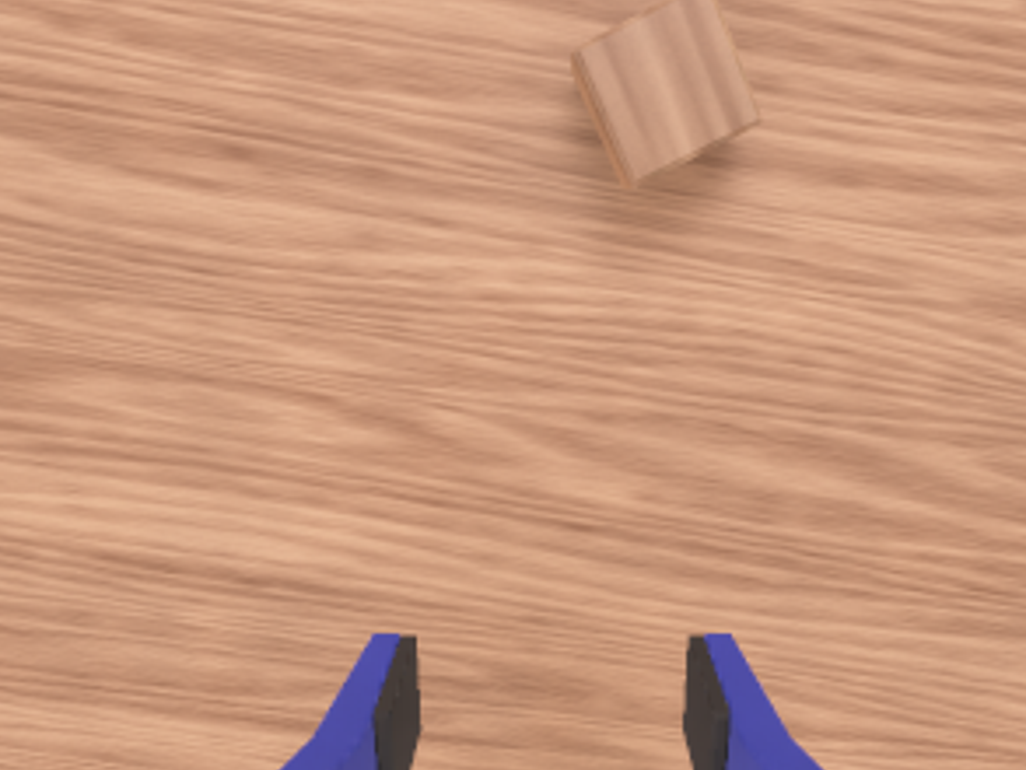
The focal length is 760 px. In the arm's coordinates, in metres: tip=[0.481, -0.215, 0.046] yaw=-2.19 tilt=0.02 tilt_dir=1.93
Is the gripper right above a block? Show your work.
Block: at (663, 85)
Where the gripper would land: (557, 452)
Offset right in the picture ≈ 0.021 m
Offset up in the picture ≈ 0.088 m
Picture right, in the arm's axes = (cos(yaw), sin(yaw)) = (cos(-2.19), sin(-2.19)) = (-0.580, -0.814)
Picture up, in the arm's axes = (-sin(yaw), cos(yaw)) = (0.814, -0.580)
Move = offset right × picture right + offset up × picture up = 0.021 × (-0.580, -0.814) + 0.088 × (0.814, -0.580) = (0.059, -0.068) m
Target = tip + move = (0.481, -0.215) + (0.059, -0.068) = (0.540, -0.283) m
Distance to move = √(0.059² + (-0.068)²) = 0.090 m
Lined up (within 0.02 m)? 0.090 ≥ 0.02, so no
